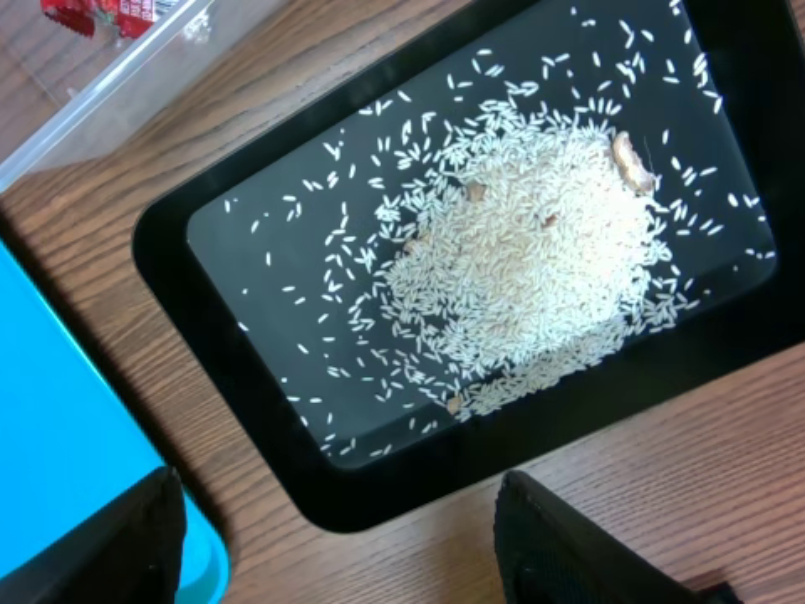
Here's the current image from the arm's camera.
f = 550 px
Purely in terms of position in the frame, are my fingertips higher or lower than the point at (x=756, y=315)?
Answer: lower
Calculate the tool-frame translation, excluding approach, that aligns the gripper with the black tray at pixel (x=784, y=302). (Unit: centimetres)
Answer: right 21.1 and down 3.6
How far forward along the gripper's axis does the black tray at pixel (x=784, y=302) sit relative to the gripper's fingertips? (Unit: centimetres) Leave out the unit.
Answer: 16.2
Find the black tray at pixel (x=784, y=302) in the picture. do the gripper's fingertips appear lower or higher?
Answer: lower
